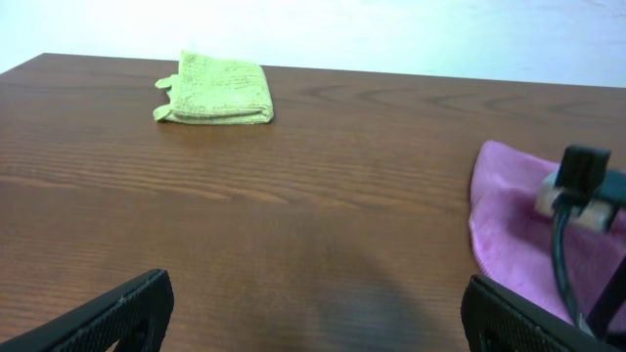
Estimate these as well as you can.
Question: how far till the fingertips are even with the cloth at <218, 91>
Answer: approx. 37.0 cm

Question: How far sideways must you move the gripper to be aligned with the cloth at <218, 91>?
Answer: left: 13.2 cm

